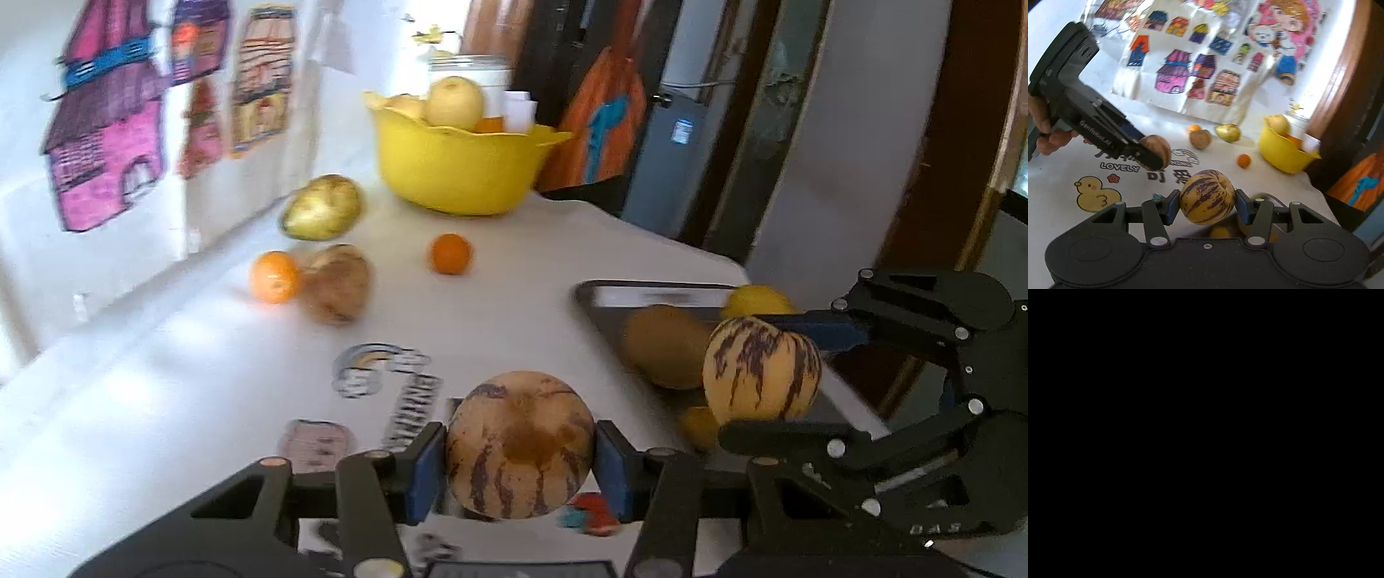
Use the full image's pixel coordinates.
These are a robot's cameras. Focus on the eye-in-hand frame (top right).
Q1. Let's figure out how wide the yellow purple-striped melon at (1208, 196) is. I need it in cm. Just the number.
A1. 4.6

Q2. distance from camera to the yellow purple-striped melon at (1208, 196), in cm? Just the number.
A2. 11.9

